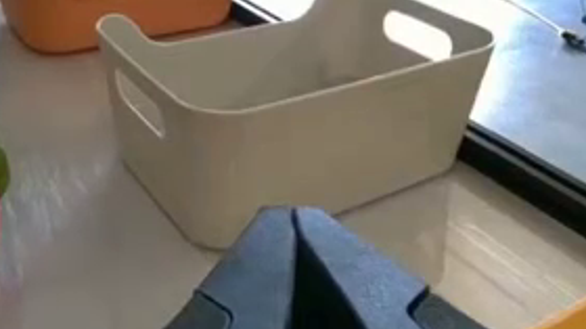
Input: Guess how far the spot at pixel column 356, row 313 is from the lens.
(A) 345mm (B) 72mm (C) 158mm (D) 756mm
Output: (B) 72mm
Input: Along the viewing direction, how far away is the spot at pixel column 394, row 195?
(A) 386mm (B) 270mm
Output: (A) 386mm
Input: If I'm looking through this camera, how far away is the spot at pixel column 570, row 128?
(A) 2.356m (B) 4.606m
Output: (A) 2.356m
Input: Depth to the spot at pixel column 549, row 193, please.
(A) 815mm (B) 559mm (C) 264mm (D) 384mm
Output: (D) 384mm
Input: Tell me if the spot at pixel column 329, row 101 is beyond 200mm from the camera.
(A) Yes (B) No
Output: (A) Yes
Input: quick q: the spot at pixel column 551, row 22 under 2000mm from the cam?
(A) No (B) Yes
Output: (A) No
